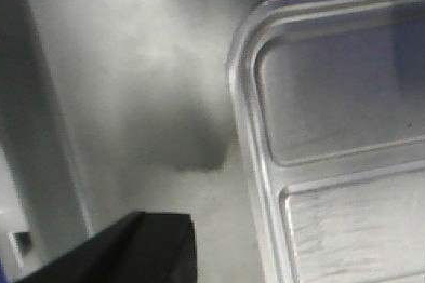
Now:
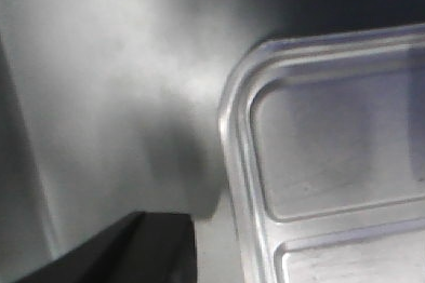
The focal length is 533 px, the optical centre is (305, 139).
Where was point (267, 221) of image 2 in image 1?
[272, 167]
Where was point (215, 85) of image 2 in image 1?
[223, 43]
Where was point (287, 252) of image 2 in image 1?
[290, 194]
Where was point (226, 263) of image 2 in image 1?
[236, 206]
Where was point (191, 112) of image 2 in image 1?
[201, 69]
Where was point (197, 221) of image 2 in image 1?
[208, 169]
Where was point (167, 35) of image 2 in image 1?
out of view
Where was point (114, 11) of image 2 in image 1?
out of view
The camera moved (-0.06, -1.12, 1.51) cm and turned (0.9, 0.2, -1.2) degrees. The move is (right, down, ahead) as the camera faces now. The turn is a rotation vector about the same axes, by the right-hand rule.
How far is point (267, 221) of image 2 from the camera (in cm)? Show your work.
Same point in image 1: (272, 167)
Lens distortion: small
With the camera's turn undone = (272, 167) rotated by (-0.9, -0.2, 1.2) degrees = (269, 175)
Shift in y = 175 - 221 = -46 px
Pixels from centre = 175 - 139 = 36 px
Depth = (focal length * move down - pixels from centre * move ahead) / shift = (533 * (-1.12) - 36 * 1.51) / (-46) = (-596.96 - 54.36) / (-46) = -651.32 / (-46) = 14.2 cm
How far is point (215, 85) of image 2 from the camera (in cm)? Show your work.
Same point in image 1: (223, 43)
Lens distortion: small
With the camera's turn undone = (223, 43) rotated by (-0.9, -0.2, 1.2) degrees = (223, 50)
Shift in y = 50 - 85 = -35 px
Pixels from centre = 50 - 139 = -89 px
Depth = (focal length * move down - pixels from centre * move ahead) / shift = (533 * (-1.12) - (-89) * 1.51) / (-35) = (-596.96 - (-134.39)) / (-35) = -462.57 / (-35) = 13.2 cm
